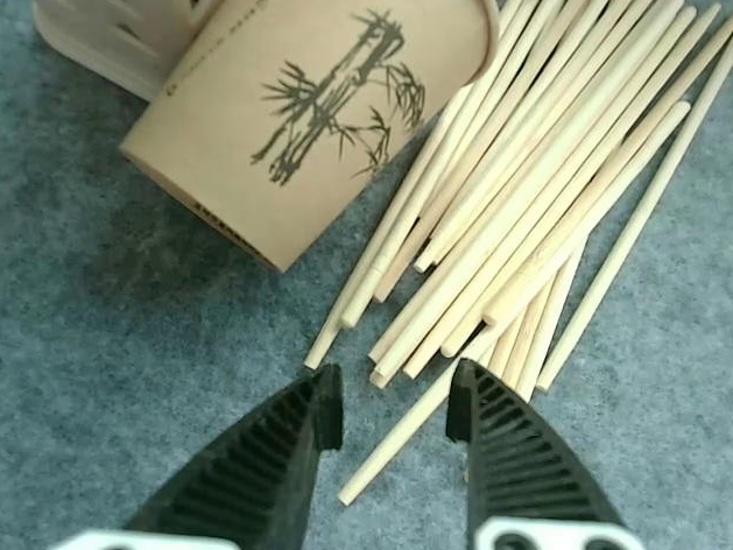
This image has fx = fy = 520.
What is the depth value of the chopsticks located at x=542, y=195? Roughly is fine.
approximately 19 cm

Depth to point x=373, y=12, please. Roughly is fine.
approximately 12 cm

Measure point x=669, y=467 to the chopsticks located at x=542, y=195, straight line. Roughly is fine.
approximately 10 cm

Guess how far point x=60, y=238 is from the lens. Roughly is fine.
approximately 17 cm

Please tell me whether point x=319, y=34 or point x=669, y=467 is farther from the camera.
point x=669, y=467

